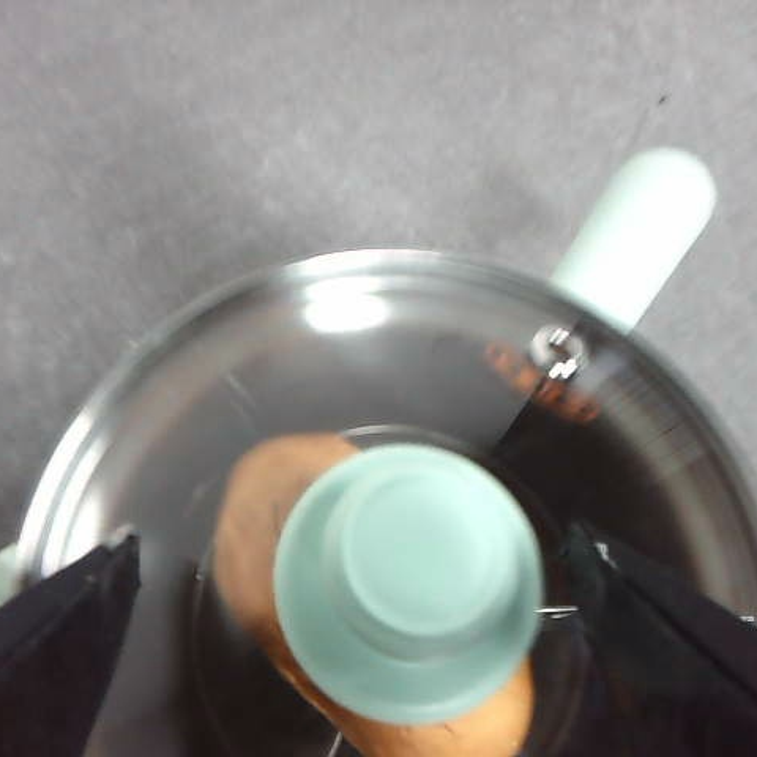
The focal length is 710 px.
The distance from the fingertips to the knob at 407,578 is 0.5 inches.
